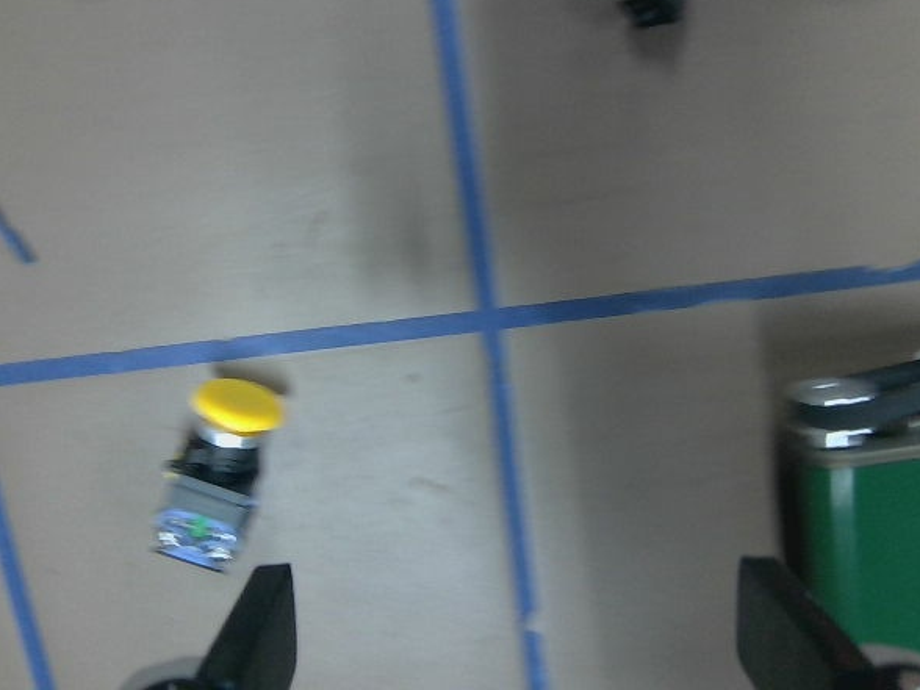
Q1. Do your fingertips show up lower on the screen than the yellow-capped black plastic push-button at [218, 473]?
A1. yes

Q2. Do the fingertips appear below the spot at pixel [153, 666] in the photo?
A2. no

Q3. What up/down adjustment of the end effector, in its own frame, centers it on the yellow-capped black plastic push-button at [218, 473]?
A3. down 0.031 m

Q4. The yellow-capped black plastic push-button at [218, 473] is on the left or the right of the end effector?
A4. left

